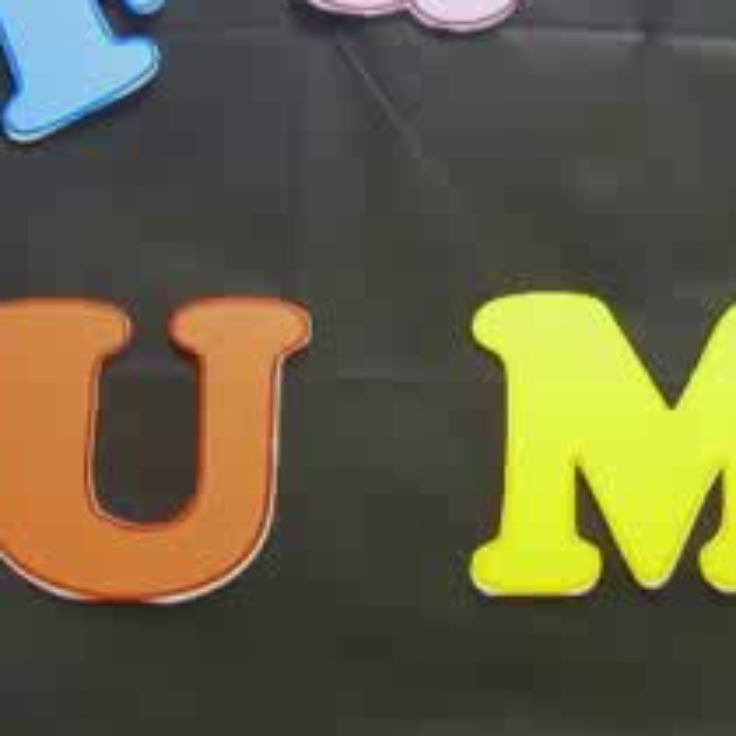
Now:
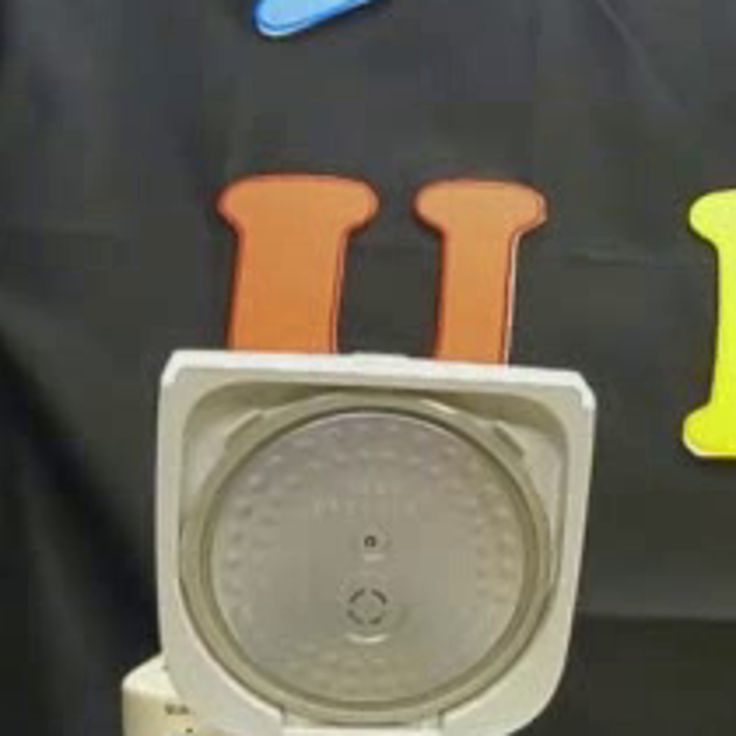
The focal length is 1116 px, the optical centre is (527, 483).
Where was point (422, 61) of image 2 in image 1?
[178, 163]
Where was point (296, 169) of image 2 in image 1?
[44, 293]
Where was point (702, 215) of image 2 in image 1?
[487, 323]
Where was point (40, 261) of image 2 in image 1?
out of view
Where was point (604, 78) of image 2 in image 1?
[377, 173]
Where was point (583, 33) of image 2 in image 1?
[353, 122]
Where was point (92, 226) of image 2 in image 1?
out of view
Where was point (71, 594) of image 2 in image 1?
out of view
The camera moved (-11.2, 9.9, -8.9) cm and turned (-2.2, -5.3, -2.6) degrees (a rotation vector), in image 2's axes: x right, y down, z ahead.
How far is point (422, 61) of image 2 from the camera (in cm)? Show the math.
Same point in image 1: (178, 163)
Lens distortion: too large to triangulate
Depth by eye ~ 104.6 cm
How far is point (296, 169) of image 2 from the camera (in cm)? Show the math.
Same point in image 1: (44, 293)
Lens distortion: too large to triangulate
Depth by eye ~ 104.8 cm
